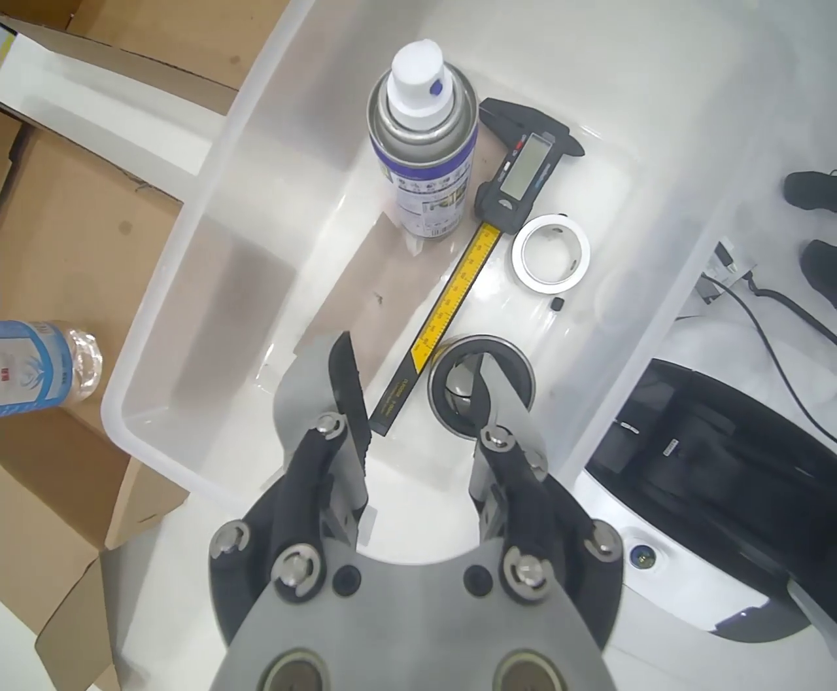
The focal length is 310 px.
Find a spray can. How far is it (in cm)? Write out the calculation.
Position in the image: (426, 164)
Endpoints: (370, 139), (477, 139)
Apparent size = 477 − 370 = 107 px
Physical size ≈ 4.2 cm
Distance from the camera = focal length × physical size ÷ apparent size = 310 × 4.2 ÷ 107 = 12.2 cm
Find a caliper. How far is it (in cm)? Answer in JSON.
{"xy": [458, 275], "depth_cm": 20.6}
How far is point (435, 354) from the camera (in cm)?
20.7
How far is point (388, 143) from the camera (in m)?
0.12
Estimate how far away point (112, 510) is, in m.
0.20
